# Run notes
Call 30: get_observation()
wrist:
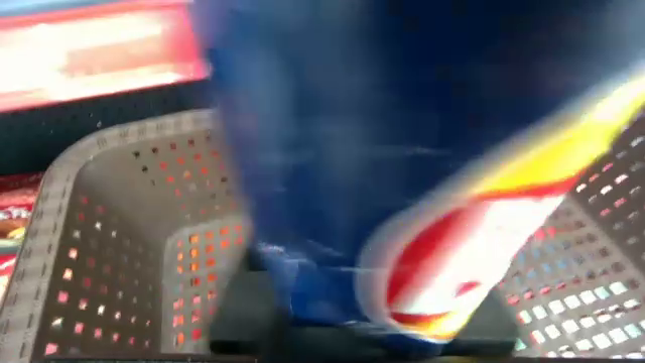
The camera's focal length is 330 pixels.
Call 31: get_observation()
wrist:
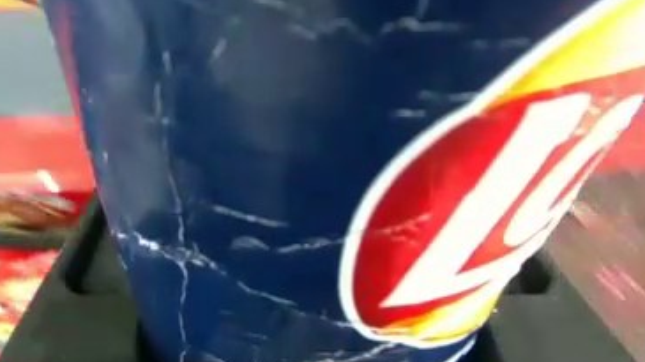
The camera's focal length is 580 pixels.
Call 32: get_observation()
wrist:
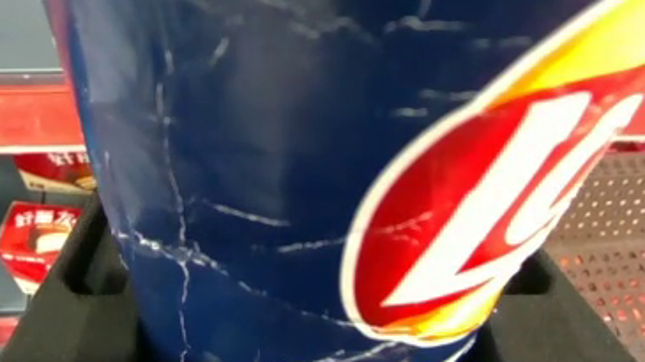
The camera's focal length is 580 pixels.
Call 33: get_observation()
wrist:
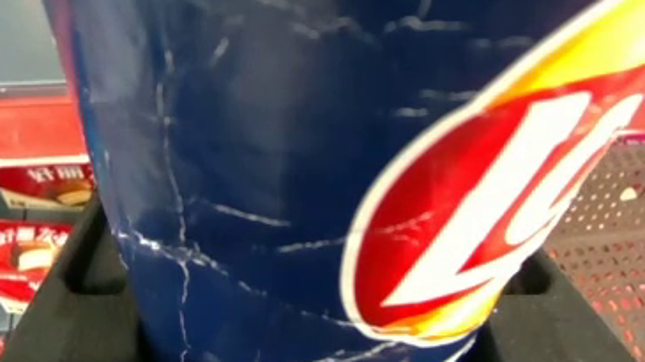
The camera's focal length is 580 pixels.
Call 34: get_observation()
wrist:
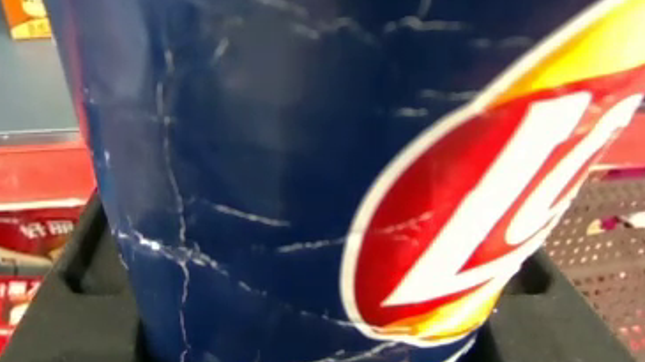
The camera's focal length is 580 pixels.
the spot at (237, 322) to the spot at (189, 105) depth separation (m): 0.020
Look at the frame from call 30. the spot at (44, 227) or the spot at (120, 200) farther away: spot at (120, 200)
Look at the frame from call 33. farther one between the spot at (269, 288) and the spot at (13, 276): spot at (13, 276)
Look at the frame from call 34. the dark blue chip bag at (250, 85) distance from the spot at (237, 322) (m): 0.033
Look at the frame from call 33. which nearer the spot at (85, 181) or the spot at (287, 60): spot at (287, 60)
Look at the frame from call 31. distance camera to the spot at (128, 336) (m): 0.075
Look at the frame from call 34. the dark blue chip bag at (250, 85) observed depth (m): 0.044
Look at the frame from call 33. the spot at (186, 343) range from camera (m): 0.072
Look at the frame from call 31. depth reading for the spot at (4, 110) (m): 0.315
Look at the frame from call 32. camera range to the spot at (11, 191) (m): 0.629
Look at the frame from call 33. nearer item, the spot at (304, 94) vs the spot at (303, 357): spot at (304, 94)
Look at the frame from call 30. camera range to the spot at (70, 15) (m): 0.189
